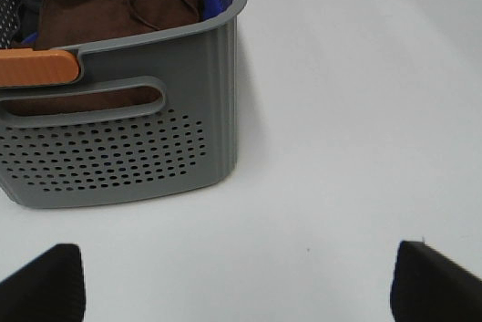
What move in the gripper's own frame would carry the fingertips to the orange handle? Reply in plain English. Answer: In the tool frame, the orange handle is offset from the fingertips by 139 millimetres to the left, 22 millimetres up and 187 millimetres forward.
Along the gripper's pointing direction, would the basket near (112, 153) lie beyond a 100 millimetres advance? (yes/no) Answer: yes
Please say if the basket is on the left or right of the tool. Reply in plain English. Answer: Compared with the jaws, the basket is off to the left.
